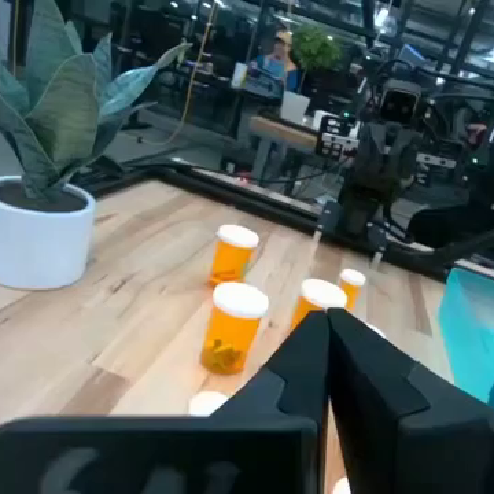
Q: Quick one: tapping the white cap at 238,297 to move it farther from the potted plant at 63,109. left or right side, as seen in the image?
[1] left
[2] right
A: [1]
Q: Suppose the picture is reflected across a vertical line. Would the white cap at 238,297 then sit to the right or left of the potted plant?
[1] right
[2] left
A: [2]
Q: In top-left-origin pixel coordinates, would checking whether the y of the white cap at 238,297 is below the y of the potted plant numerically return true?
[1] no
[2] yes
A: [1]
